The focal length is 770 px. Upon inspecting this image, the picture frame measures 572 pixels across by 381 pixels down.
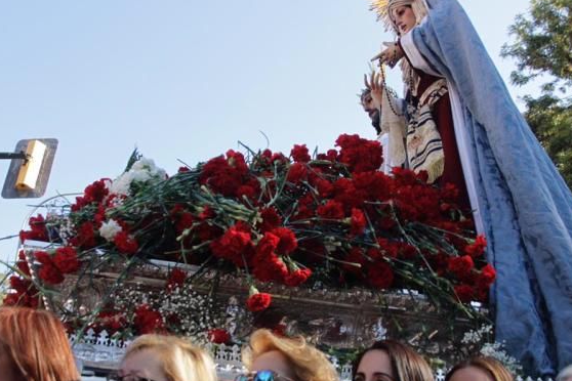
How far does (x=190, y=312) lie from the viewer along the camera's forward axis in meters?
4.12

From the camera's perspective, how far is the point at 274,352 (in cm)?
265

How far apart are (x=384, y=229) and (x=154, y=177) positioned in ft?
4.70

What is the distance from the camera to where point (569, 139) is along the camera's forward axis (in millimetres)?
14519

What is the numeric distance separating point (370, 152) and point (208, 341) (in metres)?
1.89

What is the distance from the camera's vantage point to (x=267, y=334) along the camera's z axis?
2701mm

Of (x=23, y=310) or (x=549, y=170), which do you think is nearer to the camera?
(x=23, y=310)

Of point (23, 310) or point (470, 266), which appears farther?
point (470, 266)

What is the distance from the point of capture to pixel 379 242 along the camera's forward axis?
4.33m

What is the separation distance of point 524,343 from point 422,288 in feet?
2.22

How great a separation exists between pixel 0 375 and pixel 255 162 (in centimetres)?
282

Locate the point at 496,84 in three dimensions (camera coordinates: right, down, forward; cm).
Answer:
(156, -78, 570)

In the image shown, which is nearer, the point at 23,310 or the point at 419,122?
the point at 23,310

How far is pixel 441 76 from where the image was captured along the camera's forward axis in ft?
20.5

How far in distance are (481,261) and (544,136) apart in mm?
11551

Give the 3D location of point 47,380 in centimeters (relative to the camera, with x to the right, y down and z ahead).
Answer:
(-81, 64, 259)

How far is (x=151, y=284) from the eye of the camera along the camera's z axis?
13.8 feet

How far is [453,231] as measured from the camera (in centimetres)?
485

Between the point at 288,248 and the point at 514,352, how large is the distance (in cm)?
154

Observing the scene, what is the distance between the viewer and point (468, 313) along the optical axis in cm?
434

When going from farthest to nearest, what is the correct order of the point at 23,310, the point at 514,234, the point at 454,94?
1. the point at 454,94
2. the point at 514,234
3. the point at 23,310

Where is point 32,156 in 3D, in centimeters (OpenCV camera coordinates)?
(-267, -35, 822)

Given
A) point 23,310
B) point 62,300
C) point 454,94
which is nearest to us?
point 23,310
